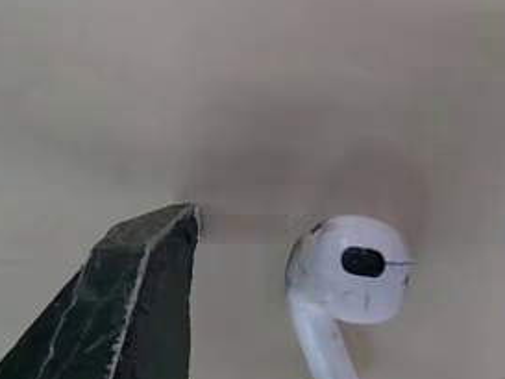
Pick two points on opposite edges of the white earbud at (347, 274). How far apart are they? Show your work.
True span ≈ 2.4 cm
Endpoints: (308, 363), (372, 220)
Apparent span = √((372 - 308)² + (363 - 220)²) = 157 px
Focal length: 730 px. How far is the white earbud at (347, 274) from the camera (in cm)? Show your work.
Depth = focal length × true span / apparent span = 730 × 2.4 / 157 = 11.2 cm
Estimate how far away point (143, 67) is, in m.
0.099
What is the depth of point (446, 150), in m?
0.104
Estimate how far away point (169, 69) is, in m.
0.099
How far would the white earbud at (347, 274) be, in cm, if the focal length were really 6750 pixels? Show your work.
Depth = focal length × true span / apparent span = 6750 × 2.4 / 157 = 103.2 cm
